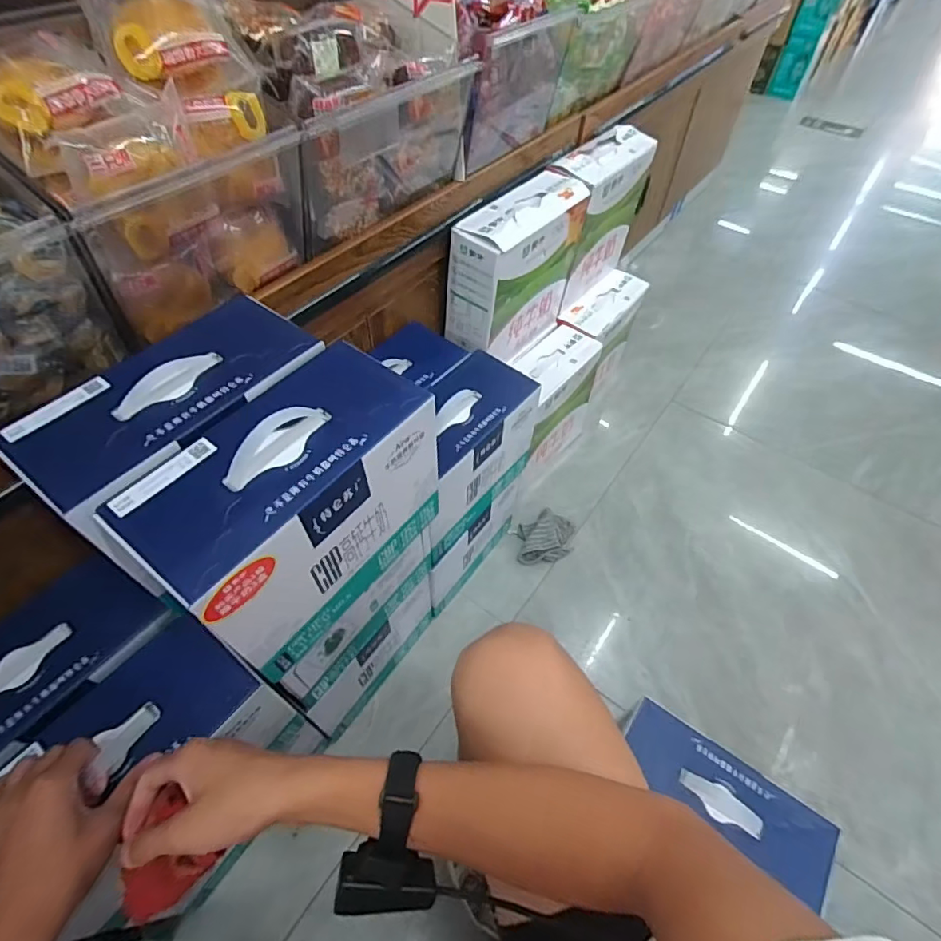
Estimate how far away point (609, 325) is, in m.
1.185
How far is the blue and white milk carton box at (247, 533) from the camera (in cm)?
51.8
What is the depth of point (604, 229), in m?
1.006
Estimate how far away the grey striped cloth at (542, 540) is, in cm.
107.8
